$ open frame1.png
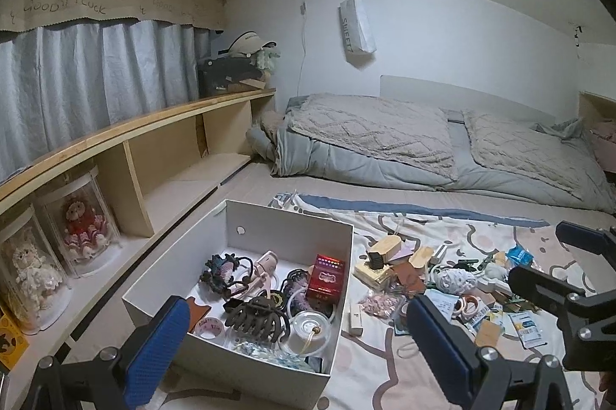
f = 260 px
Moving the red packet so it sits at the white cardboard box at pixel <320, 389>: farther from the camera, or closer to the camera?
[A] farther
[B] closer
[B]

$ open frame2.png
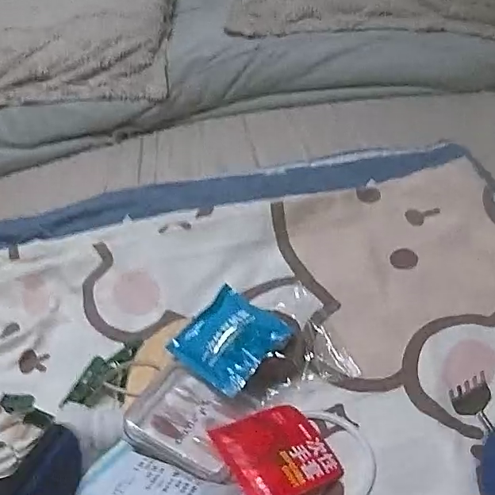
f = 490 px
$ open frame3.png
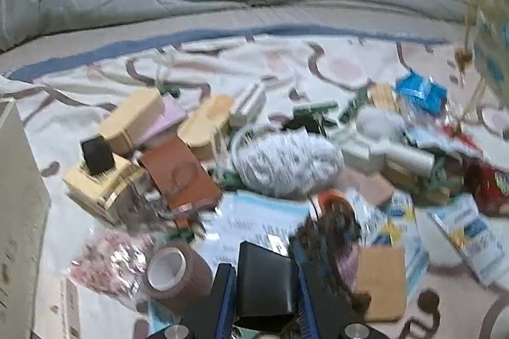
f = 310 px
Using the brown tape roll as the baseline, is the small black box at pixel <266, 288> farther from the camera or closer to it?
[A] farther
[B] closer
[B]

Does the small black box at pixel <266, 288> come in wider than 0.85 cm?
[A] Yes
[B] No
[A]

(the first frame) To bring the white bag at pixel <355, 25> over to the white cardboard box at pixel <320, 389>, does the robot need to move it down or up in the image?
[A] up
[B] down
[B]

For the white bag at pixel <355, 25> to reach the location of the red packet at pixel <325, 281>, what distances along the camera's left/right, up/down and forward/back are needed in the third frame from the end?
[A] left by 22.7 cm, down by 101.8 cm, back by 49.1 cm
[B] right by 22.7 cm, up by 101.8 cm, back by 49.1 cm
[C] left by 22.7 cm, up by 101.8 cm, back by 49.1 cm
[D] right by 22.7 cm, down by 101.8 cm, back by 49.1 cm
[A]

